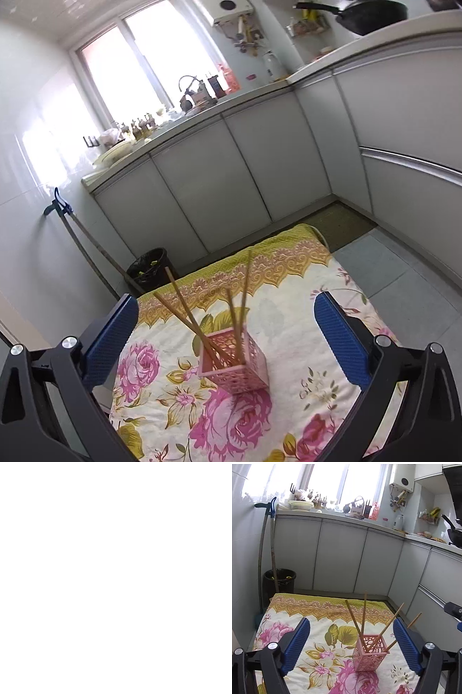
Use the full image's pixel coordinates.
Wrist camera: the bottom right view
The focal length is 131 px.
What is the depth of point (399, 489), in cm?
136.3
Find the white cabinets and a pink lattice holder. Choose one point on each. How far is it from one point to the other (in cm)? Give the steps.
White cabinets: at (339, 558), depth ≈ 113.1 cm
Pink lattice holder: at (369, 656), depth ≈ 30.2 cm
Offset in the image plane ≈ 45.6 cm
Depth offset = 113.1 − 30.2 = 82.9 cm
Straight-line distance = √(offset in the image plane² + depth offset²) = √(45.6² + 82.9²) = 94.6 cm
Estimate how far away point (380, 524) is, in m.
1.578
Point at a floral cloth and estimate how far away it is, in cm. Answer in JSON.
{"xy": [318, 659], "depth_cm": 34.3}
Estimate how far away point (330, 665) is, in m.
0.335
